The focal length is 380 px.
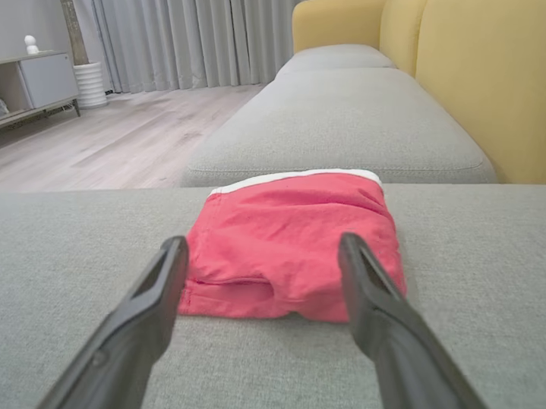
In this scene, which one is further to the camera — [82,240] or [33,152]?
[33,152]

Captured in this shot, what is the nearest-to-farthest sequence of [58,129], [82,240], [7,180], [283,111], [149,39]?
[82,240], [283,111], [7,180], [58,129], [149,39]

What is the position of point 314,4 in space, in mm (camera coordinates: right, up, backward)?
(285, 1402, -2672)

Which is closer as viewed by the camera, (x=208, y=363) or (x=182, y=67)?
(x=208, y=363)

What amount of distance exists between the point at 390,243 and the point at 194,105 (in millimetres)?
2902

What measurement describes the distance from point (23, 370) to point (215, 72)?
373.2cm

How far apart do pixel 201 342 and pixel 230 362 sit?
0.082 ft

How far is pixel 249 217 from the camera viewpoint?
294mm

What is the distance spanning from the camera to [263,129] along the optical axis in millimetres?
775

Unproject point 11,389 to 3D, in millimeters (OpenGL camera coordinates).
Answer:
(-161, -114, -217)

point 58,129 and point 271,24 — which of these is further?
point 271,24

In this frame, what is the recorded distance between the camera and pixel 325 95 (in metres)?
1.009

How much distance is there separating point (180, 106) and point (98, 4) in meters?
1.612

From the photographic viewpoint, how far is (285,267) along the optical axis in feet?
0.770

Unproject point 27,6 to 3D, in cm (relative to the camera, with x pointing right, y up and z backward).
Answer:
(-189.8, 153.7, -282.5)

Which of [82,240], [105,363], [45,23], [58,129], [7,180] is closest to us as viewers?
[105,363]

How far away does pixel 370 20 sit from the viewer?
253.3cm

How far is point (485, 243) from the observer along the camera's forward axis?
31.9 cm

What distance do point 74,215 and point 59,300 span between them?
17.0cm

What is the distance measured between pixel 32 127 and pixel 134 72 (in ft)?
4.365

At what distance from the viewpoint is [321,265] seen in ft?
0.780

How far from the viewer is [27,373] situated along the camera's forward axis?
225 mm

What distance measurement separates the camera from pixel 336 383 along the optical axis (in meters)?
0.208
